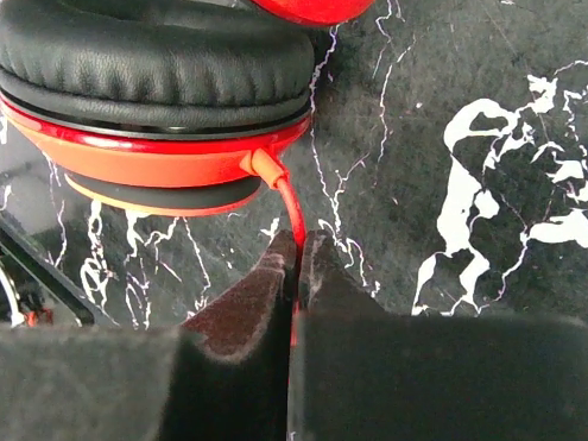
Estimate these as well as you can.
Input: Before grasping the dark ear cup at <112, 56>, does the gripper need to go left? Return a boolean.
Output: True
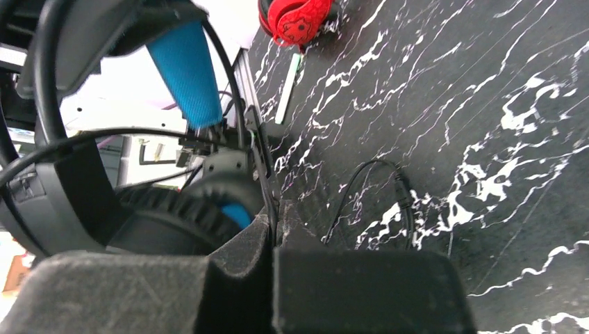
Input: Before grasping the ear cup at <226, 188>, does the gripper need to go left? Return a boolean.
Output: True
